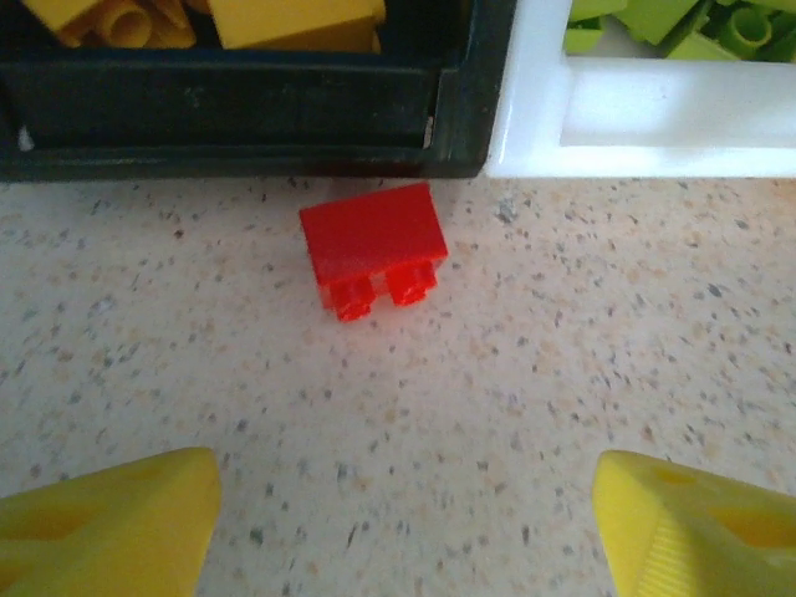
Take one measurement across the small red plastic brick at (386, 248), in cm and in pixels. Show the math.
Physical size ≈ 3.1 cm
Opposite edges: (313, 269), (441, 234)
Apparent size = √((441 - 313)² + (269 - 234)²) = 133 px
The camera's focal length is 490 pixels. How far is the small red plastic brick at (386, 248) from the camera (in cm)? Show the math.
Depth = focal length · physical size / apparent size = 490 · 3.1 / 133 = 11.4 cm
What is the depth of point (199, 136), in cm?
10.9
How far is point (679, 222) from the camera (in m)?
0.158
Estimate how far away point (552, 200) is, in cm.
15.4
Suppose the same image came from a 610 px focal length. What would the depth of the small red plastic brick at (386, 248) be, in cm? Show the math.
Depth = focal length · physical size / apparent size = 610 · 3.1 / 133 = 14.2 cm
